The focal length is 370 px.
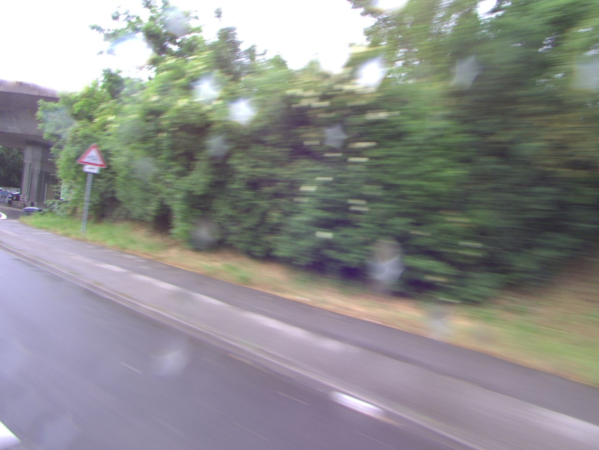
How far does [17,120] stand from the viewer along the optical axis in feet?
115

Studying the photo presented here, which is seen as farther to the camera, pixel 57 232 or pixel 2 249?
pixel 57 232

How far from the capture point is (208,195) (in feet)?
32.2

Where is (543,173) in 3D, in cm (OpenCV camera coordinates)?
(390, -79, 575)

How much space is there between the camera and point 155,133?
10130mm

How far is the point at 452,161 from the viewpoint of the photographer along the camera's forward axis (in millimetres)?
5886

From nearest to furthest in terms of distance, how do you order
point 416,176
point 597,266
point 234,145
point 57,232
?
point 416,176 < point 597,266 < point 234,145 < point 57,232

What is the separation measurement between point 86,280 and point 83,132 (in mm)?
9334

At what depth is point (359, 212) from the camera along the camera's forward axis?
6622 mm

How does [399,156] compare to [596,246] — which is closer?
[399,156]

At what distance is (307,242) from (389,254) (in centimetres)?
181

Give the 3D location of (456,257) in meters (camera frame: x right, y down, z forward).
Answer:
(2.66, 0.53, 6.12)

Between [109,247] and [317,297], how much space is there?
25.0ft

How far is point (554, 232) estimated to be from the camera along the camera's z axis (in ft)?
21.0

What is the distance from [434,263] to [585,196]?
2.67 metres

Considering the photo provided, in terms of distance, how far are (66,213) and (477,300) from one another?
18929 mm

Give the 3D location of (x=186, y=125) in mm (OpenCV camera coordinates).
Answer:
(-2703, -2299, 9083)

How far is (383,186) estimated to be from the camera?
248 inches

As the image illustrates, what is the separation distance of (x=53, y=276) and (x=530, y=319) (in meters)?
8.77

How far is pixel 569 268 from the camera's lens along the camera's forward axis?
21.5 feet

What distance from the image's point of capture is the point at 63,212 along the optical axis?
21665 mm

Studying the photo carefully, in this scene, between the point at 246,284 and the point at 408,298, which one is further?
the point at 246,284

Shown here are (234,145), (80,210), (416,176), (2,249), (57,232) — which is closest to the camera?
(416,176)
